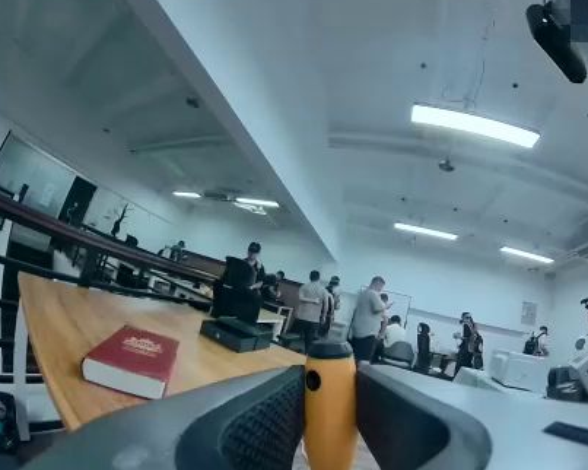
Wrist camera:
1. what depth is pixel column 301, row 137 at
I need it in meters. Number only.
2.417
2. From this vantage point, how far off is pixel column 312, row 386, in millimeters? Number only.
88
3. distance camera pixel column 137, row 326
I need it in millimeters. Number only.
668
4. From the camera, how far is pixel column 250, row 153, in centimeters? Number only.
186.5
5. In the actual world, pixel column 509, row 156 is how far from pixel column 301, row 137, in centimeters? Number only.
268.1
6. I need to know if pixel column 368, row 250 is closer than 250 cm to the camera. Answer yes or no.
no
